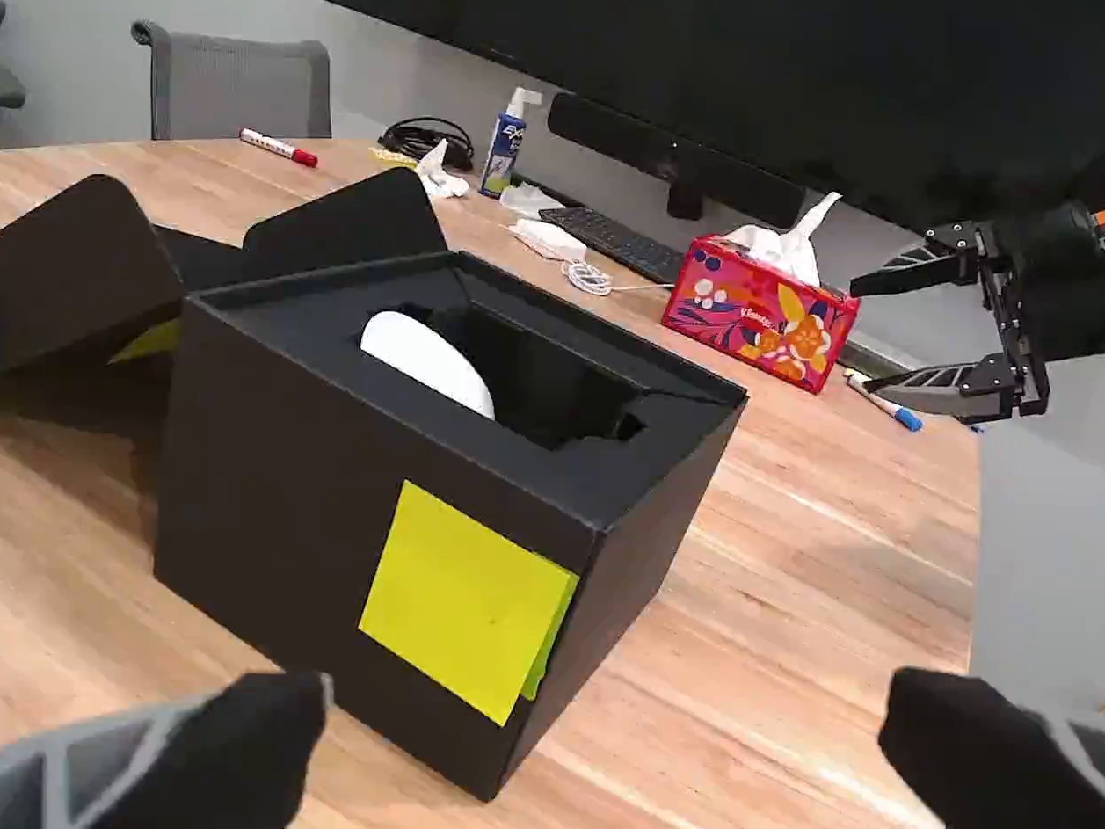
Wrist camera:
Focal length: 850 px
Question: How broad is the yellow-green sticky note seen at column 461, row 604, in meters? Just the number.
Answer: 0.083

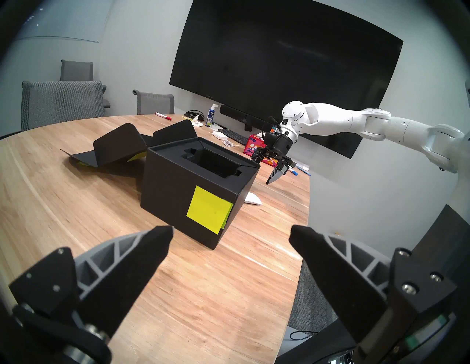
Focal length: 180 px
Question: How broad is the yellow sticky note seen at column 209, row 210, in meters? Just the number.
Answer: 0.080

